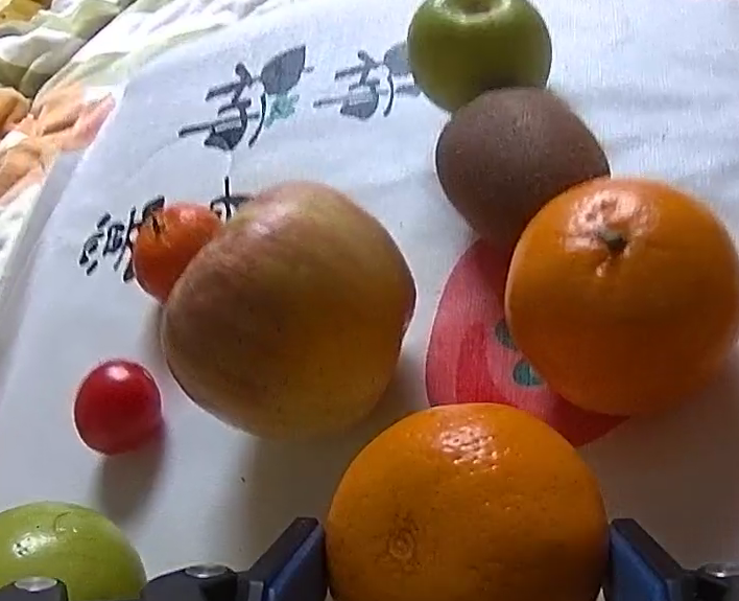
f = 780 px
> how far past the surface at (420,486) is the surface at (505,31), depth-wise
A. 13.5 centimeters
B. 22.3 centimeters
A
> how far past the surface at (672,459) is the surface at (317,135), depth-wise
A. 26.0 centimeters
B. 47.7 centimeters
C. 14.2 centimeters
C
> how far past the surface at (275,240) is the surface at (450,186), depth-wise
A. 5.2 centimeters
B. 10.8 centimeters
A
